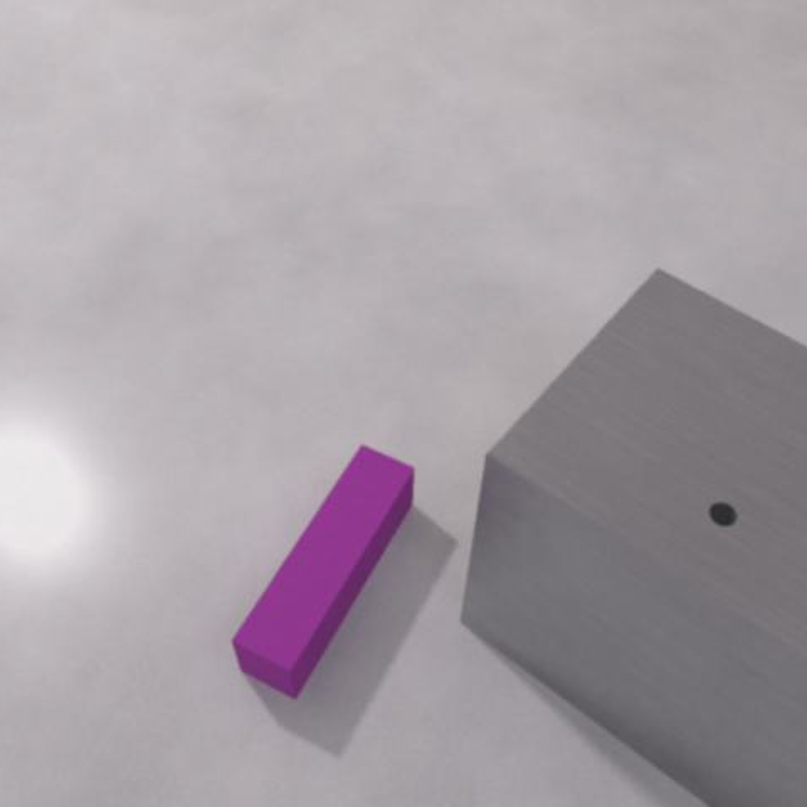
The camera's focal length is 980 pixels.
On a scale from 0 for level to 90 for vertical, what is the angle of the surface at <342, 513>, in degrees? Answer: 0
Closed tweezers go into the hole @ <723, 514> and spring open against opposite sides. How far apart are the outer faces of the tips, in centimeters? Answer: 0.5
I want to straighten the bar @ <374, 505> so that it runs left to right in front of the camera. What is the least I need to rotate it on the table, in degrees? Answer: 63
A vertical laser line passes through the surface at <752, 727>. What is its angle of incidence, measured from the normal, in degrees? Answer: 90
